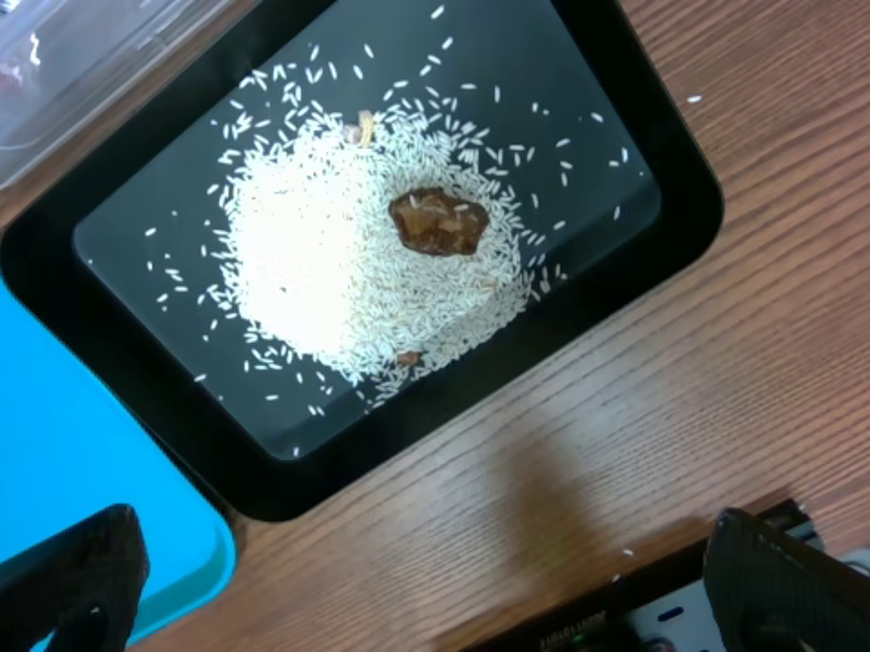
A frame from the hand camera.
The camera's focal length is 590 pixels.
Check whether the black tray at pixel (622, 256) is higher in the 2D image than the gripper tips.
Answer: Yep
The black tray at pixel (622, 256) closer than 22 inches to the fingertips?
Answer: Yep
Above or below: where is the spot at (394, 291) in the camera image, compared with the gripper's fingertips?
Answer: Above
